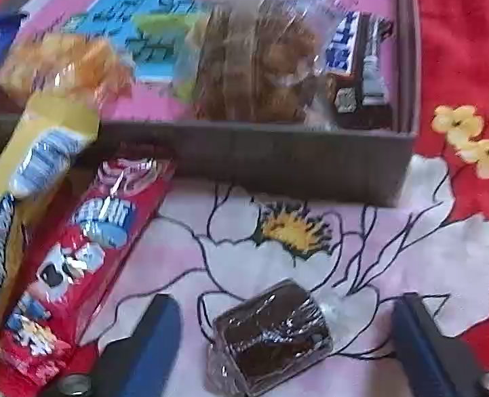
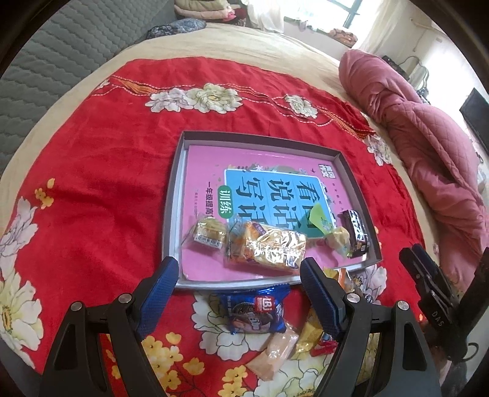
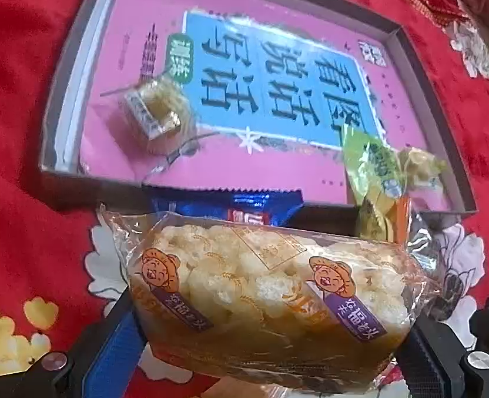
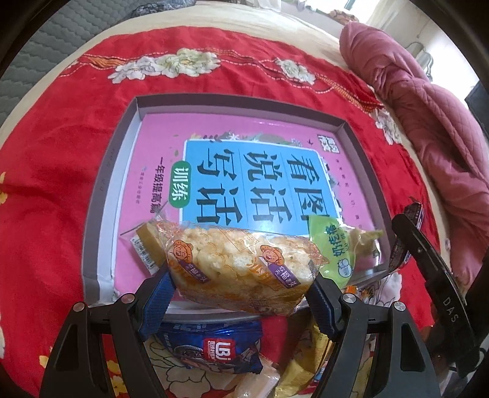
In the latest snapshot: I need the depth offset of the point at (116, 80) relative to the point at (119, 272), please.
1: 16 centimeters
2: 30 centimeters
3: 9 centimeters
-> 3
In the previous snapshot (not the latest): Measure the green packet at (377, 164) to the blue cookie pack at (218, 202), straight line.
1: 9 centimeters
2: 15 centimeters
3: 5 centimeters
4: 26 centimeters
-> 2
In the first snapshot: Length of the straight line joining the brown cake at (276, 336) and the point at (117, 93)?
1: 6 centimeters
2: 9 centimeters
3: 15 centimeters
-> 3
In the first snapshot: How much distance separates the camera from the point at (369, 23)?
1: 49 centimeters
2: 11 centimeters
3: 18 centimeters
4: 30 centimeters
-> 3
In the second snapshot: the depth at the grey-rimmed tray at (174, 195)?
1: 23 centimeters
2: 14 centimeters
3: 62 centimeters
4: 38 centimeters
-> 1
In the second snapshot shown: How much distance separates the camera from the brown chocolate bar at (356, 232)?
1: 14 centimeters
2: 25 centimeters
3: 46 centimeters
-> 2
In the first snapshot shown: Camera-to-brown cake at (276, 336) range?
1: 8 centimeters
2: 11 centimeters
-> 2
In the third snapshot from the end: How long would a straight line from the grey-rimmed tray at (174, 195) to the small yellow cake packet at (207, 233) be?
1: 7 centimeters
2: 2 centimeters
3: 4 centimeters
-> 1
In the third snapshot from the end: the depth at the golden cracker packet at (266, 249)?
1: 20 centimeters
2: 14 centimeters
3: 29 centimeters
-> 1
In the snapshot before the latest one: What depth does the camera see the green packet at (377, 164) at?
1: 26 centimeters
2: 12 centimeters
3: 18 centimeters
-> 1
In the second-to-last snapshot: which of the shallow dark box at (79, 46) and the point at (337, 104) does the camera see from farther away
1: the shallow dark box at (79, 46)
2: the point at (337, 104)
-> 2
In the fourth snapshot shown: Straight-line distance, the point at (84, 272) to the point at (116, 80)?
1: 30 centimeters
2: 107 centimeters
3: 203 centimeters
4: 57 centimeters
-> 1
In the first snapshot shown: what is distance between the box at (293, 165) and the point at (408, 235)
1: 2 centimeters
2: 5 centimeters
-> 2
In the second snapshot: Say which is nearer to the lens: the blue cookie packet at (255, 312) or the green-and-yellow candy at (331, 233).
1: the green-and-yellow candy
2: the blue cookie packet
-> 2
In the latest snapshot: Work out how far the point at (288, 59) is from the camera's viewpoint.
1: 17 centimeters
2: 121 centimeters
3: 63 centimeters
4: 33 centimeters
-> 4
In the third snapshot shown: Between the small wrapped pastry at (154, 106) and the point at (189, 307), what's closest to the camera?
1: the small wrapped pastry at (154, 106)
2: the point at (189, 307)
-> 2
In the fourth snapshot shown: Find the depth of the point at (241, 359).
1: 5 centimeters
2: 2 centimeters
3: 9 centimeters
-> 3
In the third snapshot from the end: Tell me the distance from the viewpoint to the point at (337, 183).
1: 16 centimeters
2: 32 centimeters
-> 2
